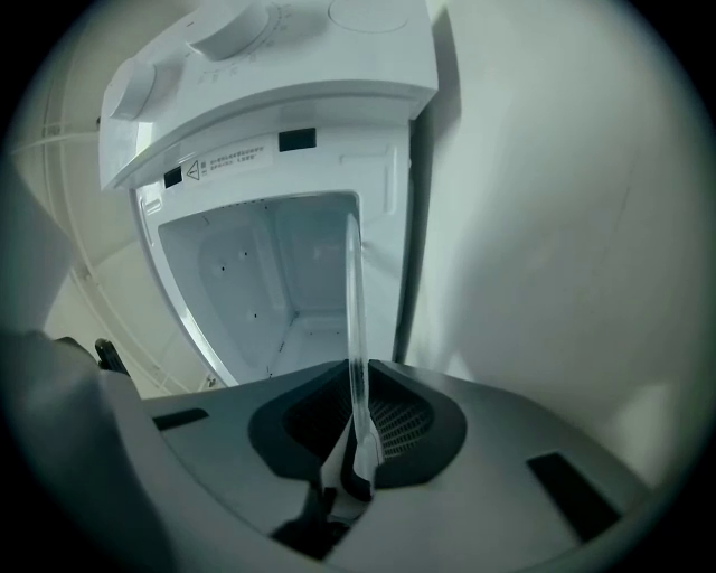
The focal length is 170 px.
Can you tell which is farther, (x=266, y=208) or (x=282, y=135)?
(x=266, y=208)

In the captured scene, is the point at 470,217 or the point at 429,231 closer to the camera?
the point at 470,217

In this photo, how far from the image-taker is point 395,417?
0.253ft

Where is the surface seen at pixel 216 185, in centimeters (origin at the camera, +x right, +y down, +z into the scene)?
(-9.4, -6.4, 8.1)

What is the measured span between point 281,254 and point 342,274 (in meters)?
0.152

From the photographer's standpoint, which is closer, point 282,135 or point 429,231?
point 282,135

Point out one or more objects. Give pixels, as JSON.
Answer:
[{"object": "thin upright pane", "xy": [356, 325]}]

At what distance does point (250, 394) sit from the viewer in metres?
0.058

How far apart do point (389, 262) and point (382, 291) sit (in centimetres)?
2.4

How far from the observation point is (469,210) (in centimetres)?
7.3

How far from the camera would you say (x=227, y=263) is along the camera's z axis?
215 mm

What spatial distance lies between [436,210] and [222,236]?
0.263 m

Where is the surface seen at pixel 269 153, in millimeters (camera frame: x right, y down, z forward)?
(-54, -76, 78)

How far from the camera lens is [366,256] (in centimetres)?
11.3

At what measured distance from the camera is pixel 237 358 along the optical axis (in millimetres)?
198

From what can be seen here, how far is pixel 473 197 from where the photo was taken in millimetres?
68

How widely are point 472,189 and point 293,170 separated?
9.7cm

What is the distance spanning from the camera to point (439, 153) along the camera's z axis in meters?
0.086
